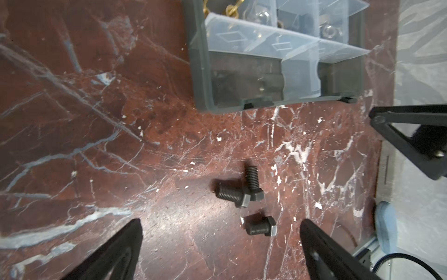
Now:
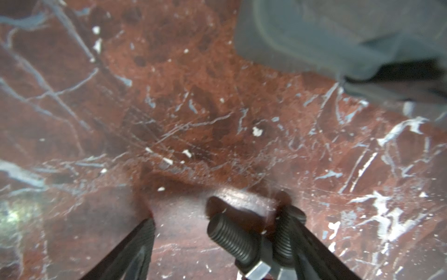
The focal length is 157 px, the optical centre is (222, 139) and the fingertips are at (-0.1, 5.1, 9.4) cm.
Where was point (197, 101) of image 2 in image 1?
[189, 137]
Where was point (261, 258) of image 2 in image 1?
[244, 193]
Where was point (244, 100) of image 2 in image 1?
[208, 128]
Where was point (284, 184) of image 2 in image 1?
[241, 157]
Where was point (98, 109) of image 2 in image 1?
[148, 161]
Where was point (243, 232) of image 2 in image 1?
[233, 188]
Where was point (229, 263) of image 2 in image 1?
[234, 207]
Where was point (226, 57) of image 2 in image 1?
[194, 114]
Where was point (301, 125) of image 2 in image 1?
[236, 127]
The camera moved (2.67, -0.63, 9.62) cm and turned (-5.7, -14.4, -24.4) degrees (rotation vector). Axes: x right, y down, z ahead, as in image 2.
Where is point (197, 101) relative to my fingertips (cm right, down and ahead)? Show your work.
Match in image 1: (189, 137)
Lens distortion: small
Without the rotation = (189, 137) rotated by (5.7, 14.4, 24.4) degrees = (235, 117)
Parallax in x = 235 - 197 = 38 px
Pixels from centre = 235 - 222 = 13 px
Depth = (focal length × move right - pixels from centre × move ahead) / parallax = (157 × 2.67 - 13 × 9.62) / 38 = (419.19 - 125.06) / 38 = 294.13 / 38 = 7.7 cm
Right of the camera ≈ -1.2 cm
Down from the camera ≈ -1.7 cm
From the fingertips = (right, down, depth) - fingertips = (-1.2, -1.7, 7.7) - (-0.1, 5.1, 9.4) = (-1.1, -6.8, -1.7) cm
Between the fingers? no
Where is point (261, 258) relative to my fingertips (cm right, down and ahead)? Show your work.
Match in image 1: (244, 193)
Lens distortion: small
Without the rotation = (244, 193) rotated by (5.7, 14.4, 24.4) degrees = (262, 191)
Parallax in y = 191 - 258 = -67 px
Pixels from centre = 191 - 139 = 52 px
Depth = (focal length × move down - pixels from centre × move ahead) / parallax = (157 × (-0.63) - 52 × 9.62) / (-67) = (-98.91 - 500.24) / (-67) = -599.15 / (-67) = 8.9 cm
Right of the camera ≈ 2.2 cm
Down from the camera ≈ 6.3 cm
From the fingertips = (right, down, depth) - fingertips = (2.2, 6.3, 8.9) - (-0.1, 5.1, 9.4) = (2.3, 1.2, -0.5) cm
Between the fingers? maybe
